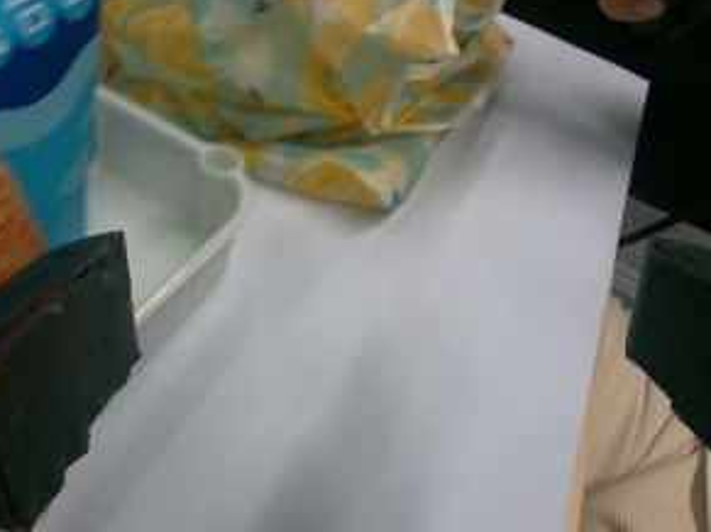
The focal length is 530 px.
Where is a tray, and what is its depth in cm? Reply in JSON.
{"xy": [169, 184], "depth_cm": 20.6}
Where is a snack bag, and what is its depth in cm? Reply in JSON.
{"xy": [318, 52], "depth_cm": 20.6}
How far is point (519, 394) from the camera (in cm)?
20.1
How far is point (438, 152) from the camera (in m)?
0.298
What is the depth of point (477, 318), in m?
0.222
